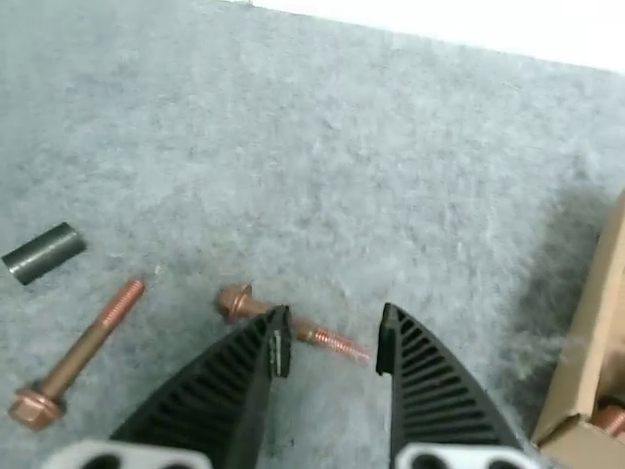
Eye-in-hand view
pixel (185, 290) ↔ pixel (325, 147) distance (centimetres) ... 13.3
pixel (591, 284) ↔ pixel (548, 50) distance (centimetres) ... 25.6
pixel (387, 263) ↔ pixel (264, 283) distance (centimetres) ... 6.4
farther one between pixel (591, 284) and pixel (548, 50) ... pixel (548, 50)
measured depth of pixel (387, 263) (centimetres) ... 23.0
